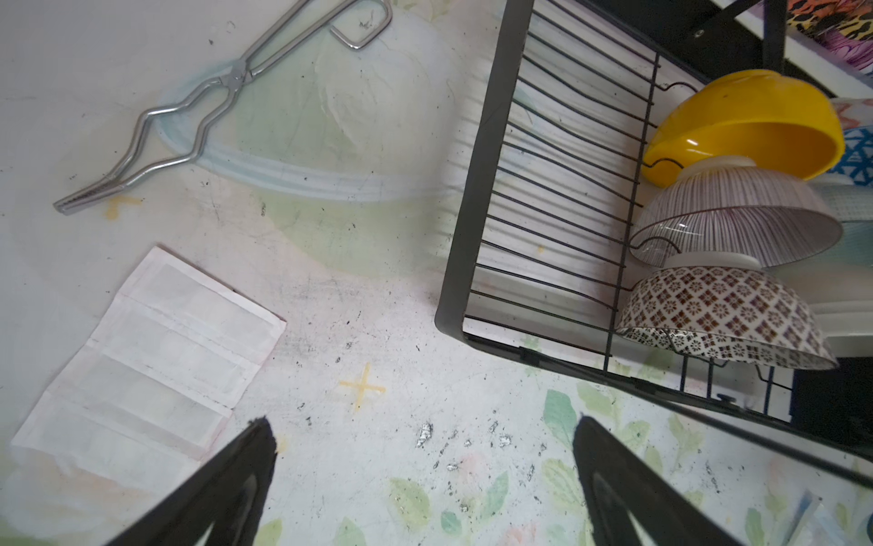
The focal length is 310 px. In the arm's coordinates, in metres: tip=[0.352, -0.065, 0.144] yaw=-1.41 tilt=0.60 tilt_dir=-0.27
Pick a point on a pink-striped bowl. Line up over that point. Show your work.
Pink-striped bowl: at (738, 207)
Spot straight below the gripper: (374, 353)
Gap right in the picture ≈ 0.185 m
Gap up in the picture ≈ 0.083 m
Picture right, in the arm's axes = (cos(yaw), sin(yaw)) = (cos(-1.41), sin(-1.41)) = (0.160, -0.987)
Picture up, in the arm's axes = (-sin(yaw), cos(yaw)) = (0.987, 0.160)
Move = gap right × picture right + gap up × picture up = 0.185 × (0.160, -0.987) + 0.083 × (0.987, 0.160) = (0.112, -0.169) m
Target = tip + move = (0.352, -0.065) + (0.112, -0.169) = (0.464, -0.234) m
Length of the move = √(0.112² + (-0.169)²) = 0.203 m
Lined up already (within 0.02 m)? 0.203 ≥ 0.02, so no
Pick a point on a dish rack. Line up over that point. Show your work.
Dish rack: at (544, 271)
Spot straight below the gripper: (374, 353)
Gap right in the picture ≈ 0.145 m
Gap up in the picture ≈ 0.055 m
Picture right, in the arm's axes = (cos(yaw), sin(yaw)) = (cos(-1.41), sin(-1.41)) = (0.160, -0.987)
Picture up, in the arm's axes = (-sin(yaw), cos(yaw)) = (0.987, 0.160)
Move = gap right × picture right + gap up × picture up = 0.145 × (0.160, -0.987) + 0.055 × (0.987, 0.160) = (0.077, -0.134) m
Target = tip + move = (0.352, -0.065) + (0.077, -0.134) = (0.429, -0.199) m
Length of the move = √(0.077² + (-0.134)²) = 0.155 m
Lined up already (within 0.02 m)? 0.155 ≥ 0.02, so no
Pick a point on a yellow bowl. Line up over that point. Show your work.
Yellow bowl: at (759, 114)
Spot straight below the gripper: (374, 353)
Gap right in the picture ≈ 0.195 m
Gap up in the picture ≈ 0.129 m
Picture right, in the arm's axes = (cos(yaw), sin(yaw)) = (cos(-1.41), sin(-1.41)) = (0.160, -0.987)
Picture up, in the arm's axes = (-sin(yaw), cos(yaw)) = (0.987, 0.160)
Move = gap right × picture right + gap up × picture up = 0.195 × (0.160, -0.987) + 0.129 × (0.987, 0.160) = (0.159, -0.172) m
Target = tip + move = (0.352, -0.065) + (0.159, -0.172) = (0.511, -0.237) m
Length of the move = √(0.159² + (-0.172)²) = 0.234 m
Lined up already (within 0.02 m)? 0.234 ≥ 0.02, so no
